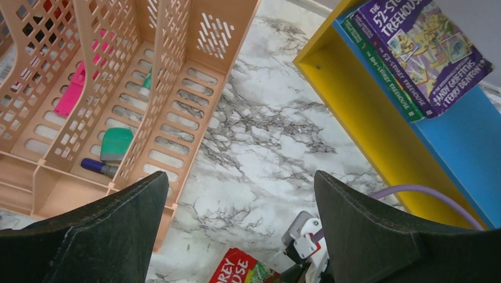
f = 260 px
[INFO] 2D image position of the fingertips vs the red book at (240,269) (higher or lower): higher
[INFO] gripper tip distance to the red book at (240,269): 296mm
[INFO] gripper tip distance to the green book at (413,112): 355mm
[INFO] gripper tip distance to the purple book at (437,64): 391mm
